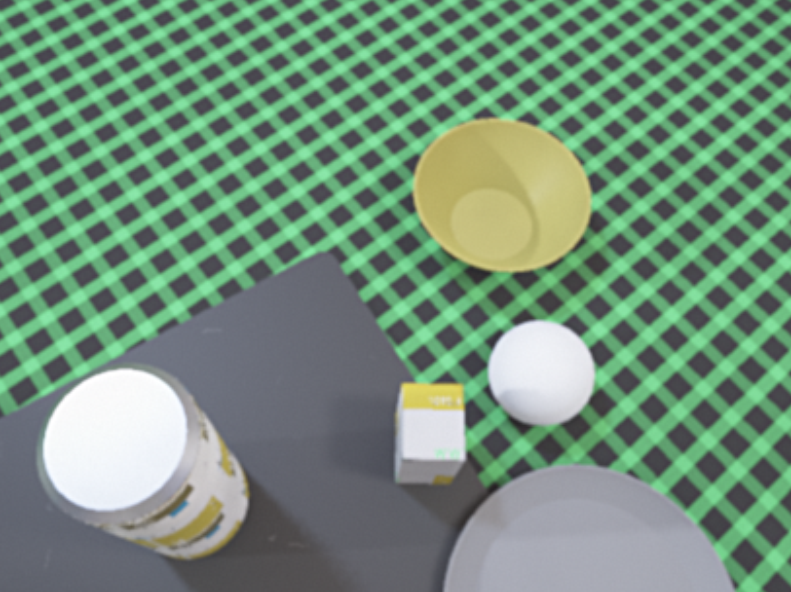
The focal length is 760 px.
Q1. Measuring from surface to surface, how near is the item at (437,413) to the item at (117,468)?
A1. 0.07 m

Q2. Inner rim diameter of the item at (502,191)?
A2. 0.09 m

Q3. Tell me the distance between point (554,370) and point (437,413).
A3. 0.06 m

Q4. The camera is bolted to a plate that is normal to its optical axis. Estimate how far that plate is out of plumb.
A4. 66°

